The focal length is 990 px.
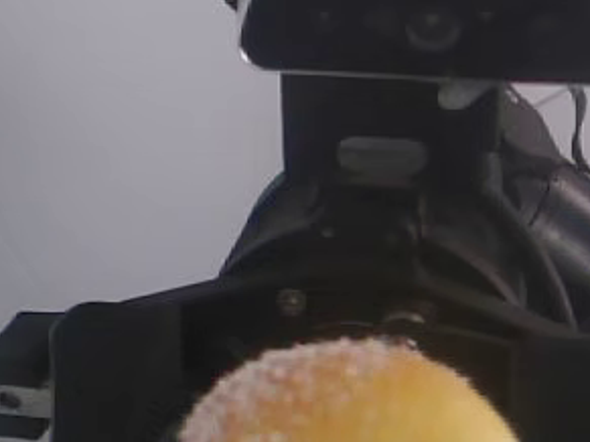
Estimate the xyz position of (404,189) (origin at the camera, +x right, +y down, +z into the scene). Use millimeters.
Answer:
(24, -7, 220)

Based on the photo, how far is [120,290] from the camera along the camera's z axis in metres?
1.03

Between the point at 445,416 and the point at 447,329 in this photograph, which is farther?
the point at 447,329

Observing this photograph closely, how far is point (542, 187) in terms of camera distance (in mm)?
335

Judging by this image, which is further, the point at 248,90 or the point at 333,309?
the point at 248,90

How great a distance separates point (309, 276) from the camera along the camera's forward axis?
192 mm

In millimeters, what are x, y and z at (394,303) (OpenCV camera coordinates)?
(19, 16, 190)

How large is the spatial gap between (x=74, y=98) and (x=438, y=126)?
2.563 ft

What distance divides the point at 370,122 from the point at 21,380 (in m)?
0.09

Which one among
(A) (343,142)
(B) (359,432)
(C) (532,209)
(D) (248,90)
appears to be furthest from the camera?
(D) (248,90)

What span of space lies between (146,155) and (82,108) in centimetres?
7.5

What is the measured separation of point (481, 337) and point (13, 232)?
0.88 meters

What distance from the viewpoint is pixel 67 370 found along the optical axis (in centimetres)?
17.5

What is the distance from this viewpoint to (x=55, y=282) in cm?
102.7

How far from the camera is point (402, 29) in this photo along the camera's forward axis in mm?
186

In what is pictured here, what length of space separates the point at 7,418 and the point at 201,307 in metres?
0.05

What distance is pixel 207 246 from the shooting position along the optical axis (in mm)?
1009

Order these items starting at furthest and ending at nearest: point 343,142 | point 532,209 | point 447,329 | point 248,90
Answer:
point 248,90 > point 532,209 > point 343,142 > point 447,329

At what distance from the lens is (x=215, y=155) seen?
38.34 inches

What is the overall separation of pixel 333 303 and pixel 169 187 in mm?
807

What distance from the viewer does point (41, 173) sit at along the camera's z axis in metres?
0.98

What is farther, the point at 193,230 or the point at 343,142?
the point at 193,230

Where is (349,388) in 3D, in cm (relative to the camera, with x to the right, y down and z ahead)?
(0.5, 1.4, 8.4)
